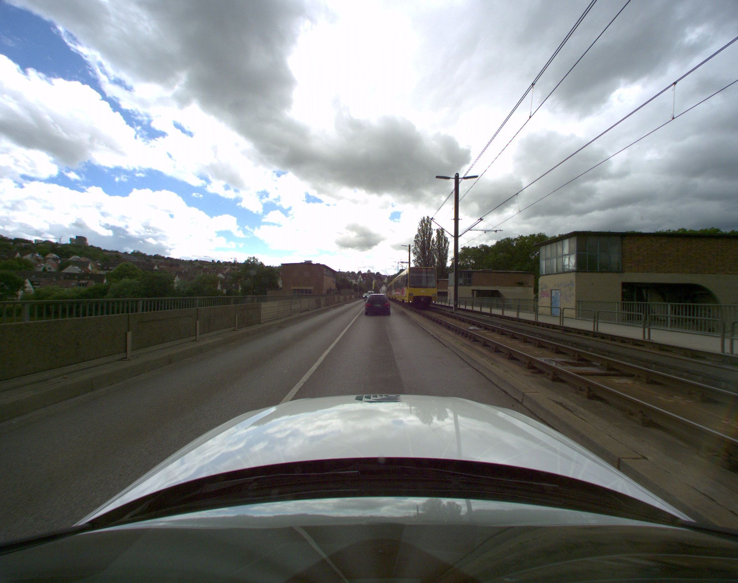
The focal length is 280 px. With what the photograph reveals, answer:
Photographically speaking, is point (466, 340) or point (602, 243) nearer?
point (466, 340)

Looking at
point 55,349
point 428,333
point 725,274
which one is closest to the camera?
point 55,349

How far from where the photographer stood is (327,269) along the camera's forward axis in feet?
258

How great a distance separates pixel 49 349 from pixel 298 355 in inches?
164

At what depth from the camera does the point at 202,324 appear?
788 cm

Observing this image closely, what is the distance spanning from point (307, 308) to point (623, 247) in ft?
68.6

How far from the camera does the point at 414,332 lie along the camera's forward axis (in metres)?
10.7

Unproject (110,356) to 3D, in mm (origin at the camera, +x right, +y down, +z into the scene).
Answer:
(-4950, 1240, 5173)

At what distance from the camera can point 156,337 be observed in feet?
20.6

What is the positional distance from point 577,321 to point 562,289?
3597 mm

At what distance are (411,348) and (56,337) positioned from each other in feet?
22.7

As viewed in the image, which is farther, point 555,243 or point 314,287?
point 314,287

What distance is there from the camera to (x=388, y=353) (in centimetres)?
709

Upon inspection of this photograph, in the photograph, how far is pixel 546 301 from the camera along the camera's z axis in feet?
66.5

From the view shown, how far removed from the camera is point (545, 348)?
7.38 meters

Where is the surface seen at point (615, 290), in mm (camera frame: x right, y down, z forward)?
(15048, 47, 17198)

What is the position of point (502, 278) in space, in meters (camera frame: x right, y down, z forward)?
(20.63, -1.86, 44.40)

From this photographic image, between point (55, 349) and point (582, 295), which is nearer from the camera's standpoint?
point (55, 349)

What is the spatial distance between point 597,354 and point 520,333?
3.00 meters

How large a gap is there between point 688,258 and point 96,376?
27388 millimetres

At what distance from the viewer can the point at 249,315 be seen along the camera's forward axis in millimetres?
10856

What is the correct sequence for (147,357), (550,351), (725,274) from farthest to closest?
(725,274)
(550,351)
(147,357)

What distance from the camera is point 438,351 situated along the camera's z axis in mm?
7058
